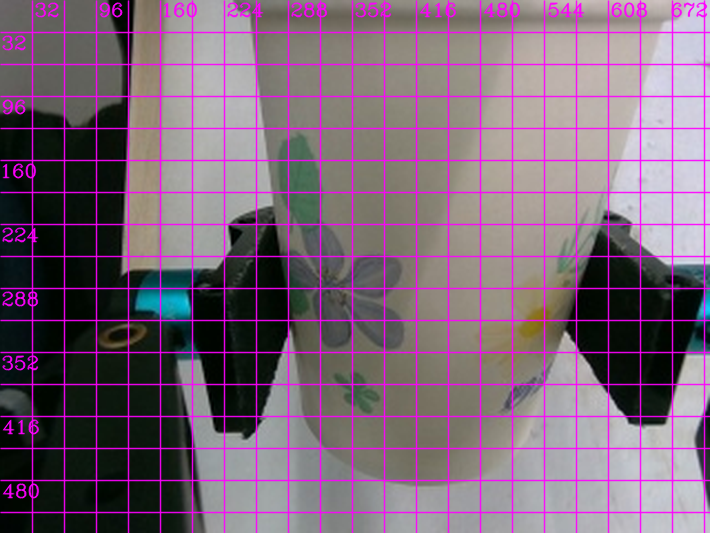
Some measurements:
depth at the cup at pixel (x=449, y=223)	68 mm
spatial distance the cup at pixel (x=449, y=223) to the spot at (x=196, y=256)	126 mm
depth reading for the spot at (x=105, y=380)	63 mm
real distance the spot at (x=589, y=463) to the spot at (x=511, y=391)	91 mm
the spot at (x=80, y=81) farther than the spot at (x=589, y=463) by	804 mm
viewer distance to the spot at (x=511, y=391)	88 mm
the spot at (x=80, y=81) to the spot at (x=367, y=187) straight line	1092 mm
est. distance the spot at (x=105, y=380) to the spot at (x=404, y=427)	51 mm
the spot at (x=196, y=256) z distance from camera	174 mm
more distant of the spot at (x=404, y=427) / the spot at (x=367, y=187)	The spot at (x=404, y=427)
